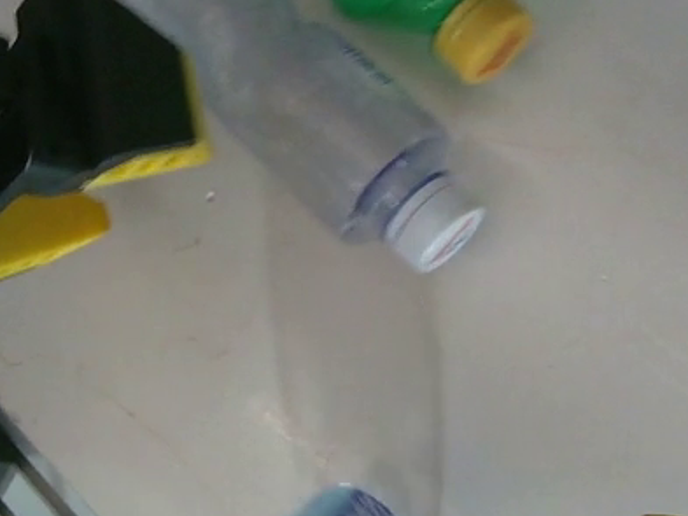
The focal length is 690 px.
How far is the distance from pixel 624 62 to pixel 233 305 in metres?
0.184

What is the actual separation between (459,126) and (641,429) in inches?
5.17

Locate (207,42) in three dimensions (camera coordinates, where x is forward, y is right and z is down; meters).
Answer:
(0.269, -0.053, -0.083)

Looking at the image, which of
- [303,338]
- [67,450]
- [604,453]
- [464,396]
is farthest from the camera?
[67,450]

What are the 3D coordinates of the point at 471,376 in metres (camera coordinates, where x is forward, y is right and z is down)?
(0.266, 0.049, 0.046)

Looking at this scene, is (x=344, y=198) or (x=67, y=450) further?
(x=67, y=450)

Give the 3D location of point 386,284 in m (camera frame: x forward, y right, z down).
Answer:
(0.283, 0.017, 0.011)

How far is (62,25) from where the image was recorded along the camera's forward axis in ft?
0.654

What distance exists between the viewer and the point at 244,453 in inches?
11.78

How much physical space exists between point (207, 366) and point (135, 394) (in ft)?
0.143

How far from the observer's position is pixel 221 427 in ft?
1.000

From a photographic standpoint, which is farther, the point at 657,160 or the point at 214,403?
the point at 214,403

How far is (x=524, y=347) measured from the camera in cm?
26.0

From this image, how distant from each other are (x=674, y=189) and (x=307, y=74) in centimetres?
13.6

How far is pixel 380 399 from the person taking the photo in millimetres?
279

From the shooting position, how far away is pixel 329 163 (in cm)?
24.9

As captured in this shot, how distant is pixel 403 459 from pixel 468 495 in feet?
0.094

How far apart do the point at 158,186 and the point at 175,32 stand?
8.0 centimetres

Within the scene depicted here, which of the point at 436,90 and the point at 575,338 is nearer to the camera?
the point at 575,338

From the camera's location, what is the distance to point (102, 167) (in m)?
0.192

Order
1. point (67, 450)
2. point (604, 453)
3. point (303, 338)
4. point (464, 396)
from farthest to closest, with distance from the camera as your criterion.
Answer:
point (67, 450) > point (303, 338) > point (464, 396) > point (604, 453)

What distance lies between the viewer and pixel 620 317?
249 millimetres

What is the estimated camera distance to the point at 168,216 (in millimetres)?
327
